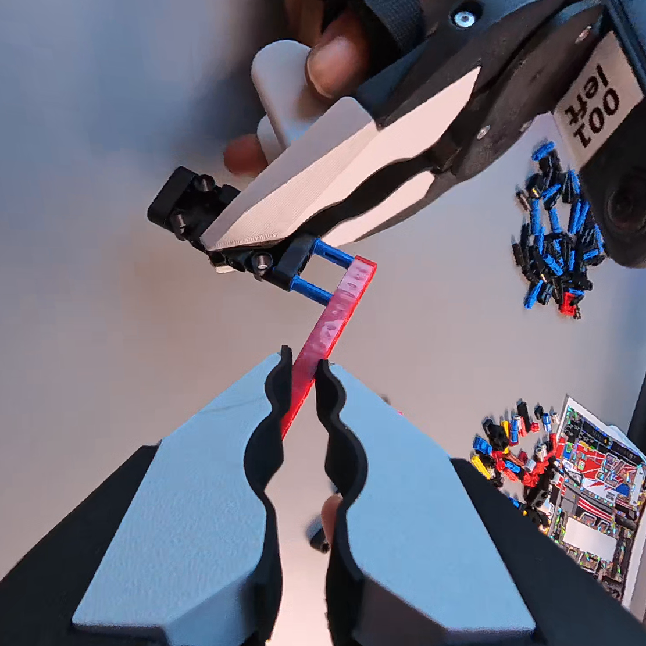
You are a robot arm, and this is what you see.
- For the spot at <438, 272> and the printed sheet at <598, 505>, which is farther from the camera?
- The more distant is the printed sheet at <598, 505>.
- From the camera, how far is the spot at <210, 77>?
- 21.2 centimetres, roughly.
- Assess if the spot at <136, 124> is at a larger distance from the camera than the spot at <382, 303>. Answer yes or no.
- No
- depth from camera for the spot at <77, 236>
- Roughly 17.4 centimetres from the viewpoint.
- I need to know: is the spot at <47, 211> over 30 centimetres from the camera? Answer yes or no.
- No
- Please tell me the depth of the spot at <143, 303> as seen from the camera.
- Its depth is about 18.5 centimetres.
